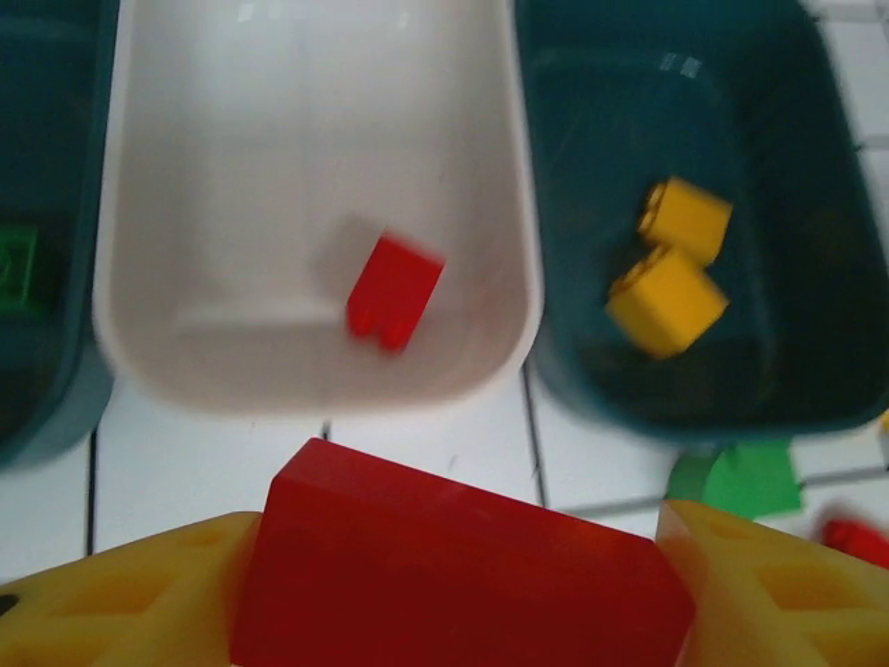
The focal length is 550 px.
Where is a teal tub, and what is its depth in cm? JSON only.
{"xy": [711, 93], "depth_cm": 33.1}
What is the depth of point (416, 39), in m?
0.31
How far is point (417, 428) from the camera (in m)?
0.26
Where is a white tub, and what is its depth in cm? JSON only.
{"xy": [282, 131], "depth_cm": 28.4}
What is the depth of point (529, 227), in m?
0.22
